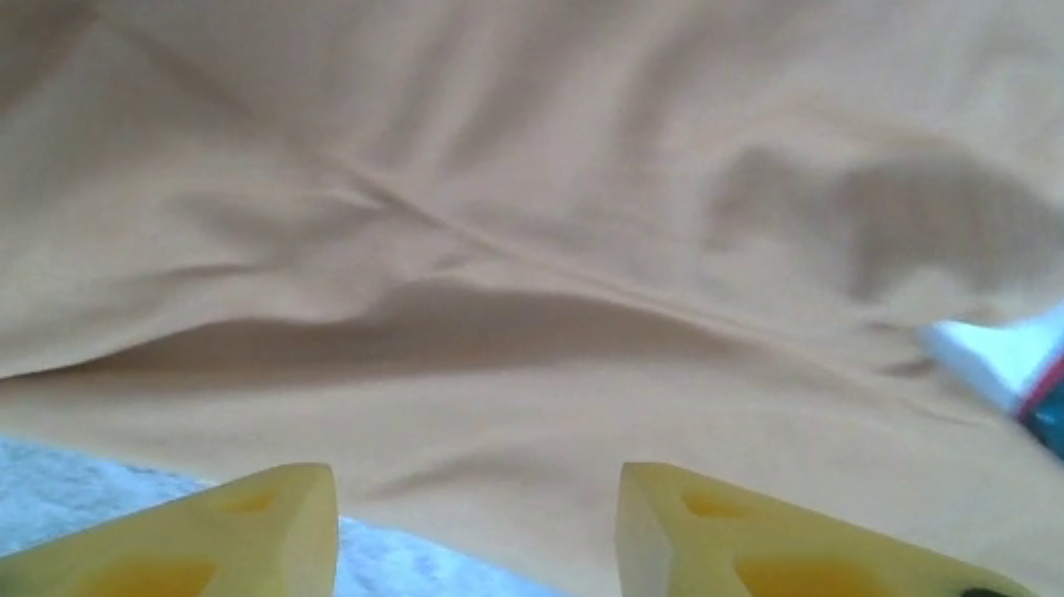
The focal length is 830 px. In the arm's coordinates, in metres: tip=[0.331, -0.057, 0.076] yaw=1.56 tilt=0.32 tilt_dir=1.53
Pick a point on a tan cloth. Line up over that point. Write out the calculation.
Tan cloth: at (484, 101)
Where the gripper would land: (365, 255)
Offset right in the picture ≈ 0.021 m
Offset up in the picture ≈ 0.026 m
Picture right, in the arm's axes = (cos(yaw), sin(yaw)) = (cos(1.56), sin(1.56)) = (0.011, 1.000)
Picture up, in the arm's axes = (-sin(yaw), cos(yaw)) = (-1.000, 0.011)
Move = offset right × picture right + offset up × picture up = 0.021 × (0.011, 1.000) + 0.026 × (-1.000, 0.011) = (-0.026, 0.021) m
New position = tip + move = (0.331, -0.057) + (-0.026, 0.021) = (0.305, -0.036) m
Distance to move = √((-0.026)² + 0.021²) = 0.033 m
Lined up before the move (within 0.02 m)? 0.033 ≥ 0.02, so no
